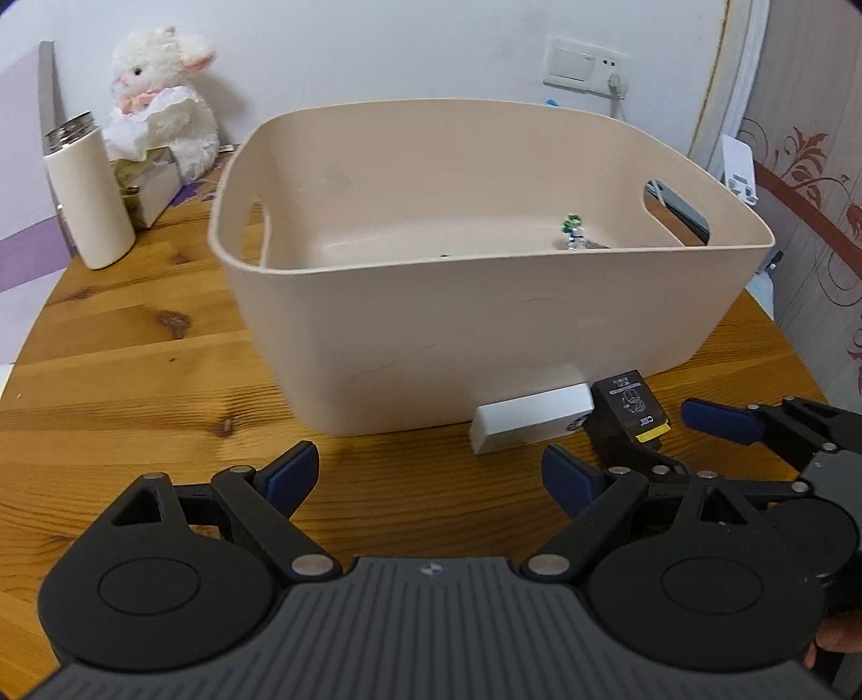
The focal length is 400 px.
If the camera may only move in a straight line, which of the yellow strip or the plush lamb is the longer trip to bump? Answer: the plush lamb
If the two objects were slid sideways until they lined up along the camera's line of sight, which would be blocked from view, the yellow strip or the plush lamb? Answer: the plush lamb
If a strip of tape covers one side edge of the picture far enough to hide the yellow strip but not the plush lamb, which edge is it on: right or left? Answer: right
